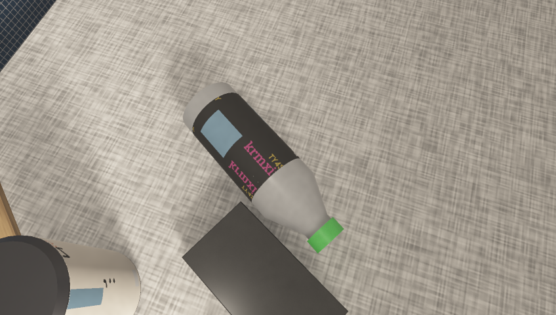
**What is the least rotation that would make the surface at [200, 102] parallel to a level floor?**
18°.

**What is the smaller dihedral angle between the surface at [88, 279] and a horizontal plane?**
90°.

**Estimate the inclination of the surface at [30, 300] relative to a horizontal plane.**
0°.

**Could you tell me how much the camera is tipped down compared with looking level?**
69°.

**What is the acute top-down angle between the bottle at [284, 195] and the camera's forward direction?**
41°.

